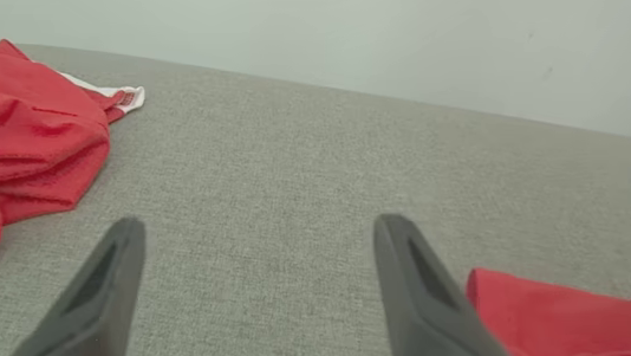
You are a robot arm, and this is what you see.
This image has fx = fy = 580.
Let me know the depth of the point at (473,201).
A) 32.8 cm
B) 15.9 cm
A)
What's the z-distance of the point at (522,277) from the camera?
A) 27.8 cm
B) 12.7 cm
A)
Please compute the straight-line distance between the point at (559,130) and the point at (260,127).
A) 24.2 cm
B) 14.1 cm
A)
Is the point at (447,69) farther from the camera than the point at (57,81)?
A) No
B) Yes
B)
Which is nearer in depth, the point at (559,130) or the point at (260,127)?
A) the point at (260,127)
B) the point at (559,130)
A)
